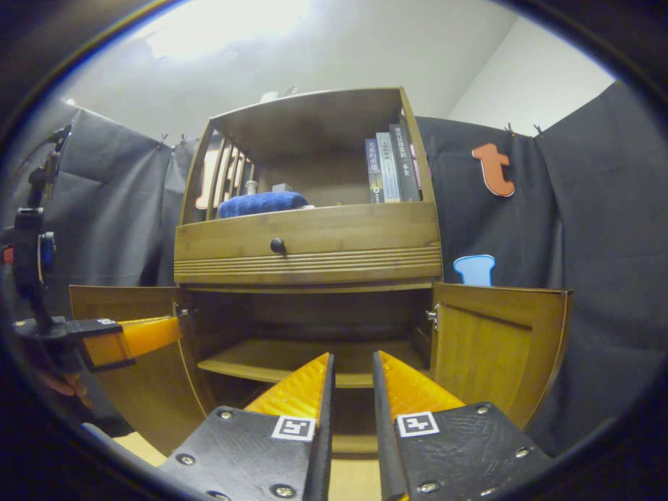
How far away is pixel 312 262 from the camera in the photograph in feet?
1.23

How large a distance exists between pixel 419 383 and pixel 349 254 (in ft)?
0.94

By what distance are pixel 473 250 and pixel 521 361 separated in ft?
2.18

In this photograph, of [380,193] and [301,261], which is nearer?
[301,261]

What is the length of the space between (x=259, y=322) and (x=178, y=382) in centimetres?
38.6

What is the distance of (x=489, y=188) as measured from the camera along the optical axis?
704mm

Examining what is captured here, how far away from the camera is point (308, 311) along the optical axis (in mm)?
680

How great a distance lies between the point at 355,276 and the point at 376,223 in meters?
0.10

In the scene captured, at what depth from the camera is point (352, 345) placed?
0.59 m

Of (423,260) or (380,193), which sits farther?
(380,193)

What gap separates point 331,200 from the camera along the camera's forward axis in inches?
29.34

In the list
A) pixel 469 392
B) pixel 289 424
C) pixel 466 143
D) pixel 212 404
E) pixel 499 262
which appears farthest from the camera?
pixel 466 143

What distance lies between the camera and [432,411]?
0.07 meters

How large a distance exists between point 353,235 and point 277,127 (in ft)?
1.74

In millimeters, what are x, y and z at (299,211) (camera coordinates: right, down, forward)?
(-62, -78, 398)

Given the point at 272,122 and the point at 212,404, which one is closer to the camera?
the point at 212,404

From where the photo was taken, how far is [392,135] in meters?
0.51

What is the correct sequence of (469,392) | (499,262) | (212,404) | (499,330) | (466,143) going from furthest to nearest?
(466,143) > (499,262) > (212,404) > (469,392) > (499,330)

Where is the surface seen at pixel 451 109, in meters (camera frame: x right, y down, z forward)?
(1.215, -1.731, 1.796)

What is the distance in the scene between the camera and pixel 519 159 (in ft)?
2.31

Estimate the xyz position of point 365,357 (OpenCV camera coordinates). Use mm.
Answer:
(76, 297, 507)

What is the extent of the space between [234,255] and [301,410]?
369 mm

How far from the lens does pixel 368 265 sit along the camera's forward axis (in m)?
0.36
